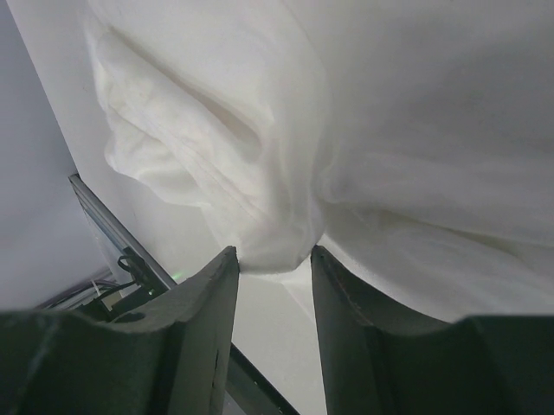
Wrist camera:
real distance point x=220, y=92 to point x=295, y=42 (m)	0.05
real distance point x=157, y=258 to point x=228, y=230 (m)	0.26
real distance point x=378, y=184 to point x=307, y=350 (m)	0.16
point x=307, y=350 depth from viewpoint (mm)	240
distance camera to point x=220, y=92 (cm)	16
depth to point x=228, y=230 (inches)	8
